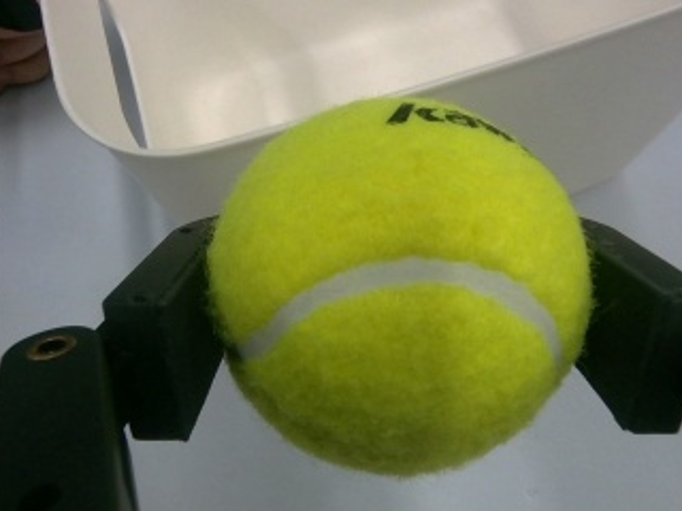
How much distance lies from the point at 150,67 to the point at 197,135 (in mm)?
53

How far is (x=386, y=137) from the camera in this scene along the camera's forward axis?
7.0cm

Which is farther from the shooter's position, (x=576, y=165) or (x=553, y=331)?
(x=576, y=165)

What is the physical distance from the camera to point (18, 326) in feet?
0.848

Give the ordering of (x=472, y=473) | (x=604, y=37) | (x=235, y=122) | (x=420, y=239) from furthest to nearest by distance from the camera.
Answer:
(x=235, y=122) > (x=472, y=473) > (x=604, y=37) > (x=420, y=239)

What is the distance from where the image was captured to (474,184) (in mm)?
65

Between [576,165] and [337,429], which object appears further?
[576,165]

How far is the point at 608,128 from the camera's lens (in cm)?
18.7

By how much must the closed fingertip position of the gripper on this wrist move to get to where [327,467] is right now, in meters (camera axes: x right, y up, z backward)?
(-0.019, -0.092, -0.106)

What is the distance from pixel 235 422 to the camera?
0.752ft

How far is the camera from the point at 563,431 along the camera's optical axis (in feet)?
0.707

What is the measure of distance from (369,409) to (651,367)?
4.6 cm

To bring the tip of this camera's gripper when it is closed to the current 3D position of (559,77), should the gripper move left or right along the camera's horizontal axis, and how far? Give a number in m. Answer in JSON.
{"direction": "right", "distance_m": 0.053}

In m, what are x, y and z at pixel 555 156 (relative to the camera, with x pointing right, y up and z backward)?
(0.092, 0.042, -0.195)

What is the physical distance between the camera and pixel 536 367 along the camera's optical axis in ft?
0.218

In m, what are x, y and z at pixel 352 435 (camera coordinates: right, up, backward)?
(0.002, -0.026, -0.067)

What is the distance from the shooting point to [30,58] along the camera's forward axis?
30.5 centimetres

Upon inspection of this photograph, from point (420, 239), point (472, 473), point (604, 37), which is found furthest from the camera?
point (472, 473)

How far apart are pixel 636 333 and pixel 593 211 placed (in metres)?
0.210

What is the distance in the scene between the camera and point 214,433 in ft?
0.748

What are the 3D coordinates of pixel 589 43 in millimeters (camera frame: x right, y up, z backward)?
(68, 58, -124)

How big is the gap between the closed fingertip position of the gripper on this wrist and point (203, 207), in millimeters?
69

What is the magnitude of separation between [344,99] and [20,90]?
0.230m

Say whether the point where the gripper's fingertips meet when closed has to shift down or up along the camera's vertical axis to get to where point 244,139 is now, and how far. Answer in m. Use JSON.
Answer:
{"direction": "up", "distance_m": 0.038}

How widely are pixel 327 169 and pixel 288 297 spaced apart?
0.064 ft

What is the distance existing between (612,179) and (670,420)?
0.749 feet

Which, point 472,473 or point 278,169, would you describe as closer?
point 278,169
